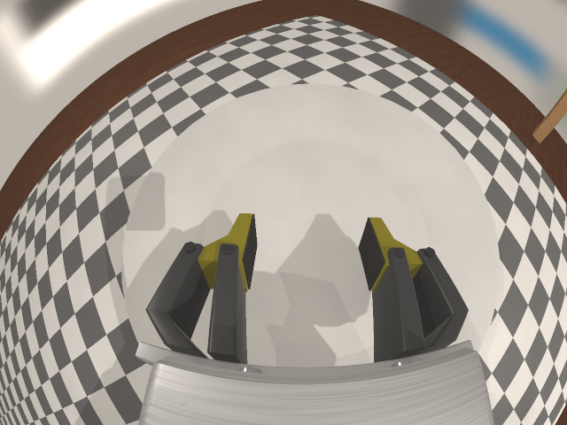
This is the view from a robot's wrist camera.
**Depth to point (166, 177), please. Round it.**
roughly 13 centimeters

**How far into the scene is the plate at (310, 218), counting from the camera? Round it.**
roughly 13 centimeters

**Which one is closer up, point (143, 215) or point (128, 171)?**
point (143, 215)

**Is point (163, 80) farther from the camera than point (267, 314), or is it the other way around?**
point (163, 80)

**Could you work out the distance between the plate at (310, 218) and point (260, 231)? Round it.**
roughly 3 centimeters

